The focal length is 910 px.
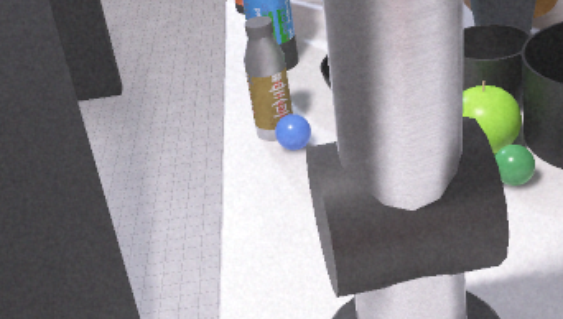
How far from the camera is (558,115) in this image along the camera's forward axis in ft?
2.866

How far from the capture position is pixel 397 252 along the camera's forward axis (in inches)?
22.73

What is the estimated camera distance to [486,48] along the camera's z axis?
40.49 inches

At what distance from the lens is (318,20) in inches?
51.23

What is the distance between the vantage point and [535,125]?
91.1cm

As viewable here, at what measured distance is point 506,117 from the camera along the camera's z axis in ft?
2.967

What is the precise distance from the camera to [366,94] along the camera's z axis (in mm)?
523
